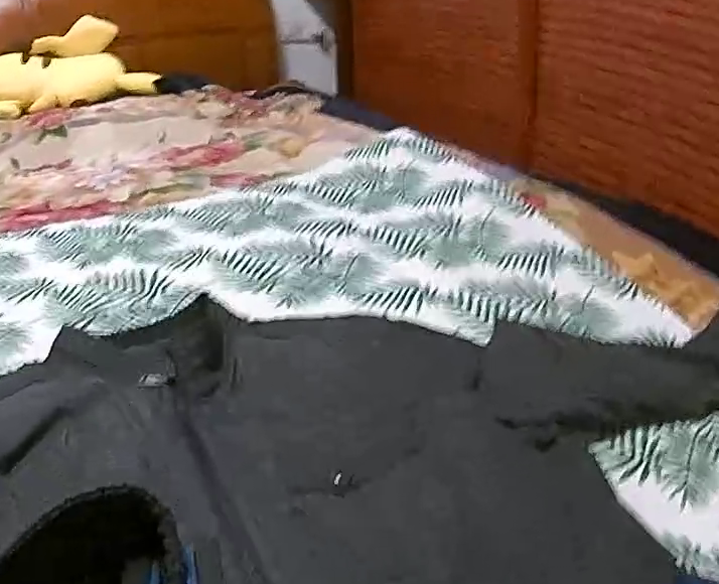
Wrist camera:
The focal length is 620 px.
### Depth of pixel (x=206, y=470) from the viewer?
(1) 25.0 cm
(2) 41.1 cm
2

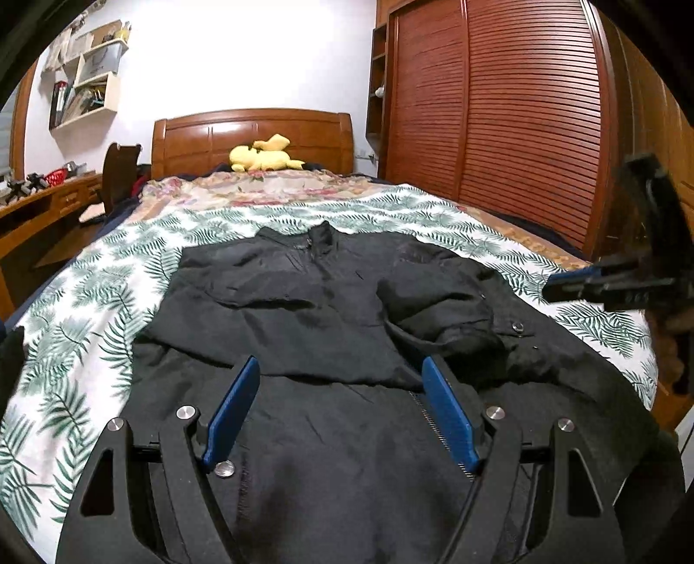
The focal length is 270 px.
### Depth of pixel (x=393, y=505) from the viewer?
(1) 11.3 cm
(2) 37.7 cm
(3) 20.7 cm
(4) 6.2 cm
1

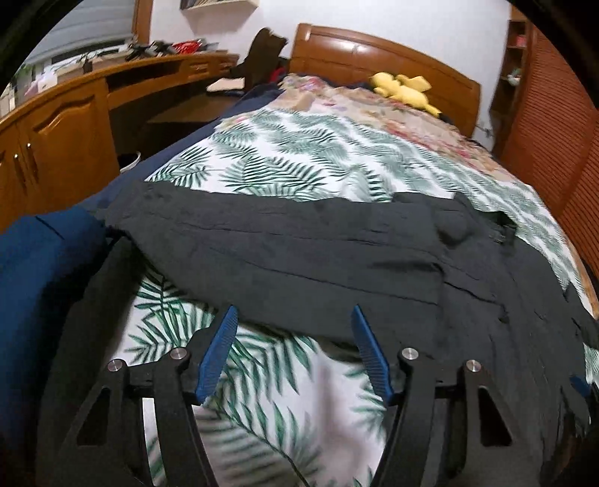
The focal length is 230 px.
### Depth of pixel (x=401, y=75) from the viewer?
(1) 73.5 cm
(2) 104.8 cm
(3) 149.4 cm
2

